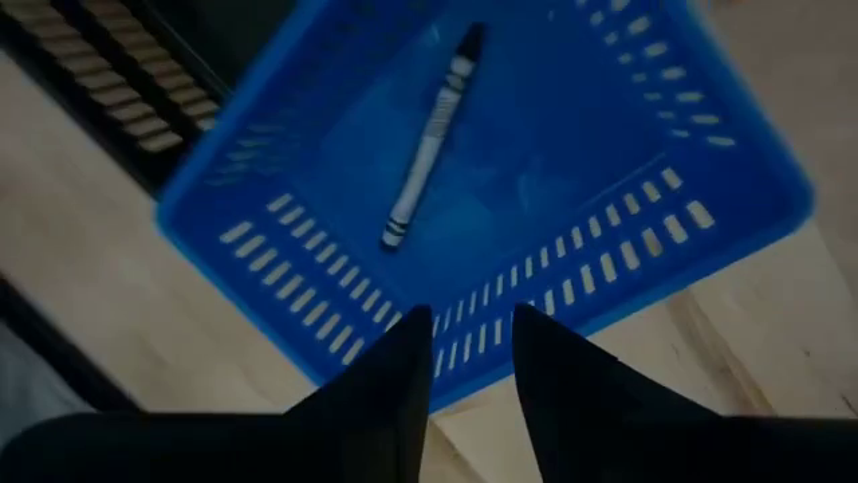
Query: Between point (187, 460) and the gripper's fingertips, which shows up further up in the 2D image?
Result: The gripper's fingertips.
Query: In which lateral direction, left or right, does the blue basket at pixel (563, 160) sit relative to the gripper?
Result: Right.
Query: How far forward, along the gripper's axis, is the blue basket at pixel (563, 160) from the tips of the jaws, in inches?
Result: 2.4 in.
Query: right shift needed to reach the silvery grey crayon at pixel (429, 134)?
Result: No.
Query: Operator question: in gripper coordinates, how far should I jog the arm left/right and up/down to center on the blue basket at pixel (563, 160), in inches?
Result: Right: 1.4 in, up: 1.1 in.
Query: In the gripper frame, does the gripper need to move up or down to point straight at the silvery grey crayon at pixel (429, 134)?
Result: Up.
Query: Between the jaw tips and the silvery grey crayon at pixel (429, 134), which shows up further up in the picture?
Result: The silvery grey crayon at pixel (429, 134).
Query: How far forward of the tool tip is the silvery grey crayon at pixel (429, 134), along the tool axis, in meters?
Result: 0.068 m.
